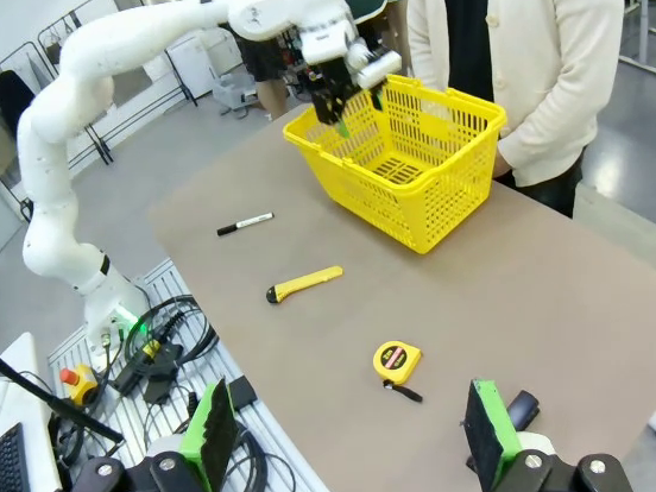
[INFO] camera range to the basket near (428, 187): 600 mm
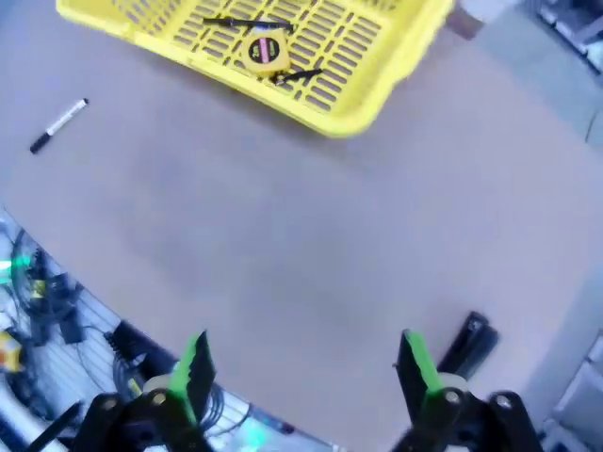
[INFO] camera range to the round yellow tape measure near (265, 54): 376 mm
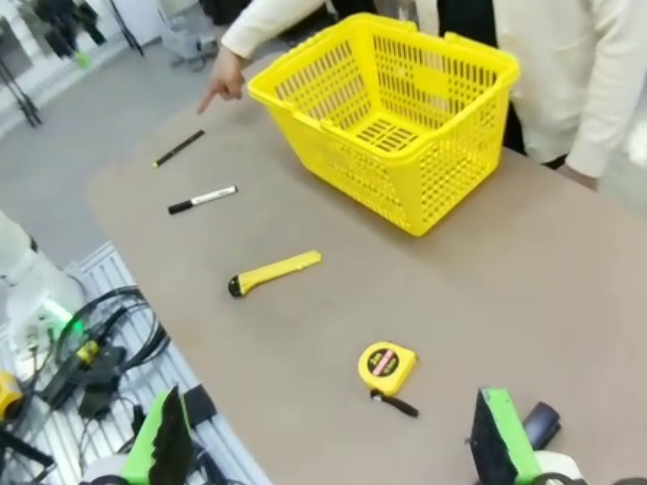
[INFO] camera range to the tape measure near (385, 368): 604 mm
